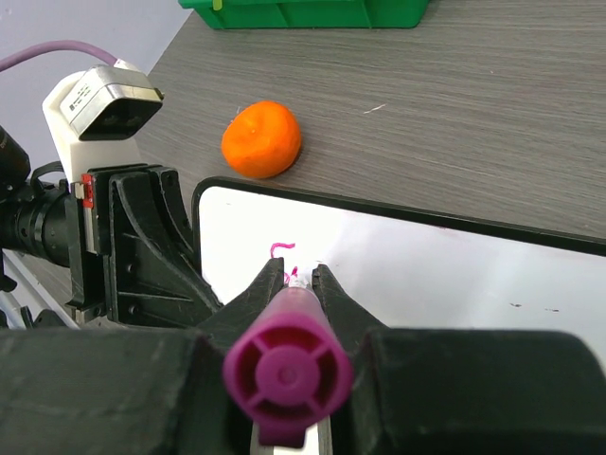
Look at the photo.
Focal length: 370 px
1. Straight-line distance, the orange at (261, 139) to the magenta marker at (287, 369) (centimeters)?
I'd say 32.9 centimeters.
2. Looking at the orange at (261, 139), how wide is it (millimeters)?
Somewhere near 81 millimeters.
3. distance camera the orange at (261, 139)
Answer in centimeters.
Roughly 36.2 centimeters.
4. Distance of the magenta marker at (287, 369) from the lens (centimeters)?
5.2 centimeters, roughly.
